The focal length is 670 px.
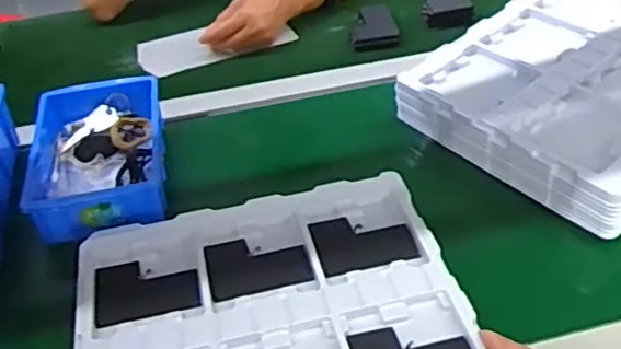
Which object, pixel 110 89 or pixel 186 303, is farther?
pixel 110 89

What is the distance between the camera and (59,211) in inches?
25.34

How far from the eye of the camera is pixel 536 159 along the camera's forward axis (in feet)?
2.130

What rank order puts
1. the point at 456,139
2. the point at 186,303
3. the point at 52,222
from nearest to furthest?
the point at 186,303 < the point at 52,222 < the point at 456,139

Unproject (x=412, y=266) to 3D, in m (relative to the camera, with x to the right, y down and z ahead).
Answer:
(0.089, 0.080, 0.591)

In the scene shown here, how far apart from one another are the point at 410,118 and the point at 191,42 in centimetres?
36.0

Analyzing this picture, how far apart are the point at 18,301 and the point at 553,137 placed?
1.731 feet

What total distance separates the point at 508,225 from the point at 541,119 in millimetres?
120

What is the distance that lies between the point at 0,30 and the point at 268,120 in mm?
474

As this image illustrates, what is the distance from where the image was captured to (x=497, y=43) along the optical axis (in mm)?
794

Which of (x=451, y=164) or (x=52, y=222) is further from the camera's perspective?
(x=451, y=164)

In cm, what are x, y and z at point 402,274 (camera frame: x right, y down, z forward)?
(8.0, 8.6, 58.4)

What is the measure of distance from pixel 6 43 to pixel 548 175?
0.813 m

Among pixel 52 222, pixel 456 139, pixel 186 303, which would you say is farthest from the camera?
pixel 456 139

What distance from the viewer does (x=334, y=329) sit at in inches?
21.52

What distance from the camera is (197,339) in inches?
21.37

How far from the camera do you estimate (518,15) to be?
2.718ft

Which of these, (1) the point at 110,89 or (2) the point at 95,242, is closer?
(2) the point at 95,242

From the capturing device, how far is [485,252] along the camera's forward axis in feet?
2.097

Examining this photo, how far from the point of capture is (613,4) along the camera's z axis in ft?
2.666

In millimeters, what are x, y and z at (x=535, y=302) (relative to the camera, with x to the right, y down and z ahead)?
(215, 122, 647)

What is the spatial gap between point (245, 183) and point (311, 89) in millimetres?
215

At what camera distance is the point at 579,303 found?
65.9 centimetres
